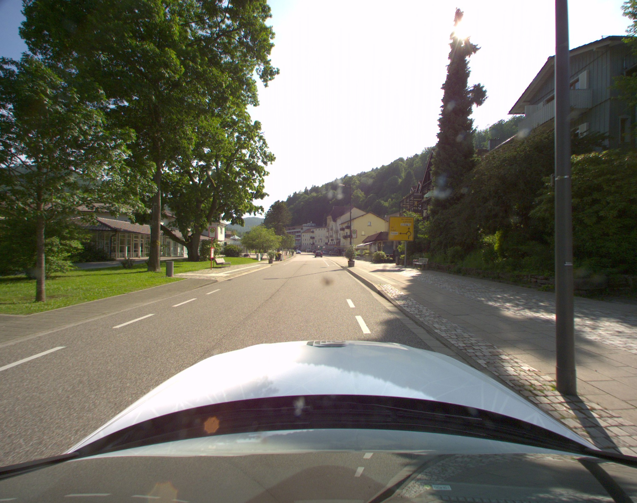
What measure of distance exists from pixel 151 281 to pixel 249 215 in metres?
24.8

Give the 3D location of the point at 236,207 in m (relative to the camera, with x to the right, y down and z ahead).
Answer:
(-11.15, -5.34, 30.61)

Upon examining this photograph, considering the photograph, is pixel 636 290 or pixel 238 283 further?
pixel 238 283

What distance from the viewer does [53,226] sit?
10385mm

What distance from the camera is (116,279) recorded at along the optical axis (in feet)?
36.5

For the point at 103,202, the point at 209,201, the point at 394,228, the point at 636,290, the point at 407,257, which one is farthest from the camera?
the point at 209,201

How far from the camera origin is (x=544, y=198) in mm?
8936

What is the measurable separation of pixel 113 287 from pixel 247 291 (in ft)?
16.6

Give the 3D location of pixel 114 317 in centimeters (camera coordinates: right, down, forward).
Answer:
(-507, 161, 579)

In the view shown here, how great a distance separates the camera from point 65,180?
22.9ft

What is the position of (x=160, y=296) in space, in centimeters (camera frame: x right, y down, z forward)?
(-565, 160, 831)

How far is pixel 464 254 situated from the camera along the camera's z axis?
641 inches

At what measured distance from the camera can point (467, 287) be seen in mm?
8885

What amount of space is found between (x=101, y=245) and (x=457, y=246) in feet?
119

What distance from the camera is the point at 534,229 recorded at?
1269 cm

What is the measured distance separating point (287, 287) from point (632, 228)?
11504 millimetres

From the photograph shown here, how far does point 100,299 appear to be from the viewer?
743 centimetres

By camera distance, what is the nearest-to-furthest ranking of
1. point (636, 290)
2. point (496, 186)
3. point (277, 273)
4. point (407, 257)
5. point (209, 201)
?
point (636, 290), point (496, 186), point (277, 273), point (407, 257), point (209, 201)

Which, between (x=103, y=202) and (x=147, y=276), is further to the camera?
(x=147, y=276)

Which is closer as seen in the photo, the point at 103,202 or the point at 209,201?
the point at 103,202

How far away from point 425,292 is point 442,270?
27.0 feet

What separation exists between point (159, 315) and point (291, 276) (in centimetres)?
906

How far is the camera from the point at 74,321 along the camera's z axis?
17.7ft
